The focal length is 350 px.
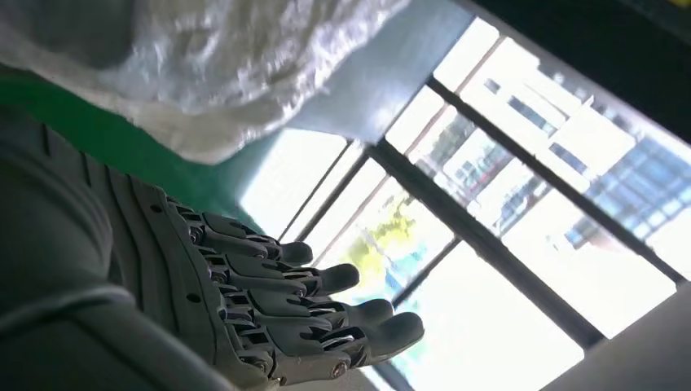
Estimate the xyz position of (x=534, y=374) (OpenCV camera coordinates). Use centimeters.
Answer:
(133.7, 123.6, 245.6)

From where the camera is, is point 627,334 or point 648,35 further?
point 627,334

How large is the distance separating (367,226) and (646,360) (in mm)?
1982

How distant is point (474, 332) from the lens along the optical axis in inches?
102.30

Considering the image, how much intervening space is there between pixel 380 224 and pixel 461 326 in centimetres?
97.9

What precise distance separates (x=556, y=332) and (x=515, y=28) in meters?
2.725

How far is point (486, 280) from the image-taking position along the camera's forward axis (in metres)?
2.586

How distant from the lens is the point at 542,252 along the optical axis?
2.535 metres

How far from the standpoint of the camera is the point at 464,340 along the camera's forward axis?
2619 mm

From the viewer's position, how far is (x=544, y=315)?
245.0 centimetres

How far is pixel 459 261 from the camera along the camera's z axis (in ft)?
8.679

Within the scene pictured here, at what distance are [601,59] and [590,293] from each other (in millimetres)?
2731

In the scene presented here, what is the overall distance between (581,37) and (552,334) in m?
2.713

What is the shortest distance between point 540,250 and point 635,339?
730 millimetres

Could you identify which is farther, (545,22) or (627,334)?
(627,334)

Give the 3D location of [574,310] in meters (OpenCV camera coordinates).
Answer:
(1.597, 0.776, 2.423)

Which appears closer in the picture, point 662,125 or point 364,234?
point 662,125

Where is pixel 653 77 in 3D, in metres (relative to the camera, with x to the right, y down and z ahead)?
(0.234, -0.093, 0.265)

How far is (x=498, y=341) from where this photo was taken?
2.543 metres

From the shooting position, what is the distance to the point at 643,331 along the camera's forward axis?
213.2 cm

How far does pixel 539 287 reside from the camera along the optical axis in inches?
98.04
